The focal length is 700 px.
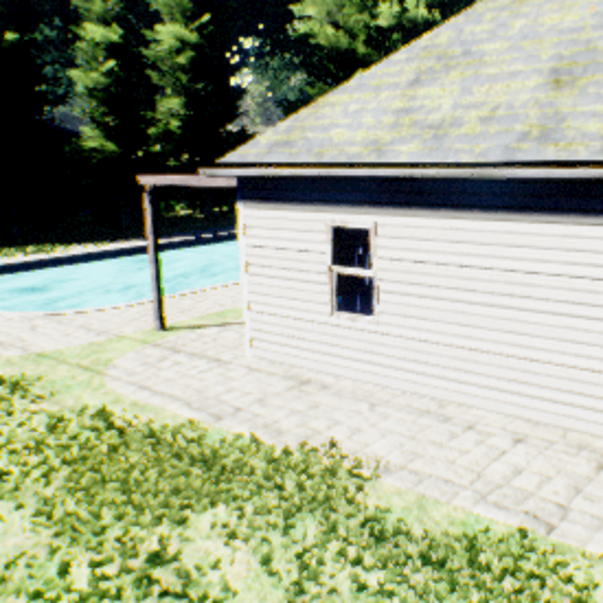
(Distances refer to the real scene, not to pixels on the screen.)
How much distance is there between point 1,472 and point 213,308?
8.62 m

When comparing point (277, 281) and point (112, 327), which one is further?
point (112, 327)

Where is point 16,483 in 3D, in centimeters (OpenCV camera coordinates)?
(-309, 199, 885)

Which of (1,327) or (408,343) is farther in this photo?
(1,327)

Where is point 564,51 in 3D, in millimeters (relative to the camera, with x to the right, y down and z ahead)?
(3773, -3602, 9327)

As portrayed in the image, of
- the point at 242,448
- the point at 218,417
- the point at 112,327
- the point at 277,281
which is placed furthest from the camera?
the point at 112,327

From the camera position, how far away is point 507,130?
8763 mm

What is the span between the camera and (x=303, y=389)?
36.6 ft

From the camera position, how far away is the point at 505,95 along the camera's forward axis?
30.6 feet

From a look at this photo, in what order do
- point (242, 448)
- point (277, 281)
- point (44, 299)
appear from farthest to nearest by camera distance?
point (44, 299) > point (277, 281) > point (242, 448)

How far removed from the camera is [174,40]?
128ft

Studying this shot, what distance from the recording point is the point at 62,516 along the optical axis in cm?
784

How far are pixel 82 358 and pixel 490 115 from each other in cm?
868

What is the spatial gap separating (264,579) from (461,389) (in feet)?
14.5

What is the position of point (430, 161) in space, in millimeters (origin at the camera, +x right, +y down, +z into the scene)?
(1766, -1907, 9184)

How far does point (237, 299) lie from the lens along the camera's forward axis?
1820cm

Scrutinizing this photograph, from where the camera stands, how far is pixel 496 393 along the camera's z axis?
9.42 m

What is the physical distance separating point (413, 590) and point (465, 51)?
8.19m

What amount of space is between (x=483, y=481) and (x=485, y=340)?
230cm

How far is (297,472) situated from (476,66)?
21.2 ft

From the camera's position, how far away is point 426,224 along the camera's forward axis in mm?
9746

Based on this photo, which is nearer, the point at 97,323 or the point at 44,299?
the point at 97,323

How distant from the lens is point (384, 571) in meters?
6.31
